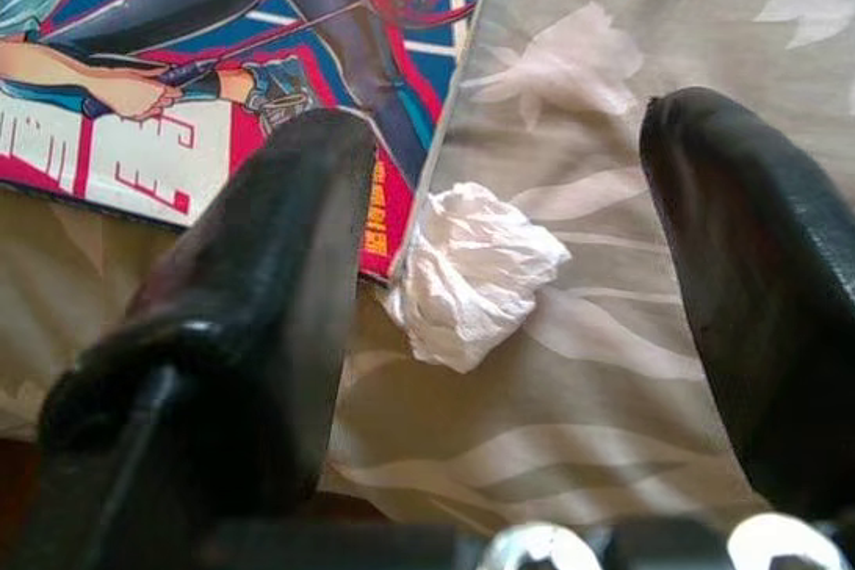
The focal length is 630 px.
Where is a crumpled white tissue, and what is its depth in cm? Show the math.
Pixel: (476, 274)
Opposite edges: (411, 349), (514, 205)
Size in pixels = √((514 − 411)² + (349 − 205)²) = 177 px
Physical size ≈ 5.1 cm
Depth = focal length × physical size / size in pixels = 630 × 5.1 / 177 = 18.2 cm
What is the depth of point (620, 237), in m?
0.203
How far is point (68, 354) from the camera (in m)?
0.210
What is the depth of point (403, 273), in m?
0.190
